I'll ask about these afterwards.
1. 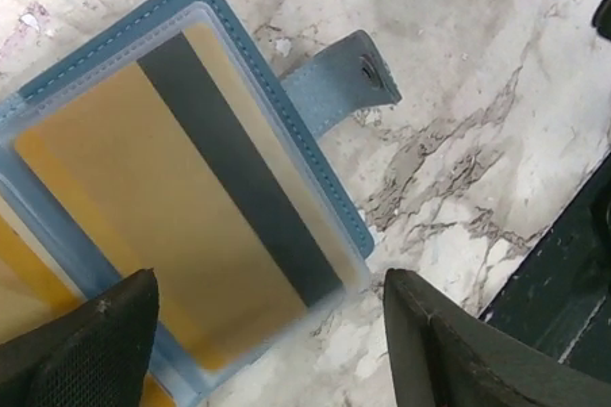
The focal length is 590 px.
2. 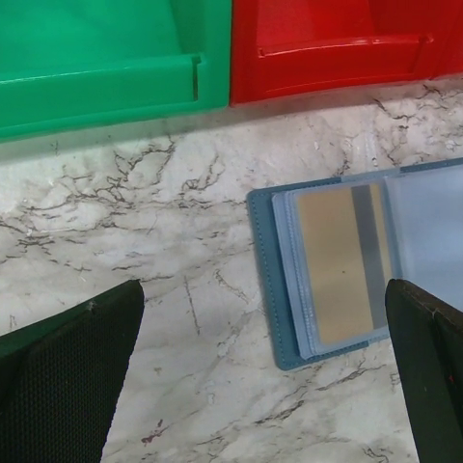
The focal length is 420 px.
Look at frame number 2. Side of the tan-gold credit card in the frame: right.
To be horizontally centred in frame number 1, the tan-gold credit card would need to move right.
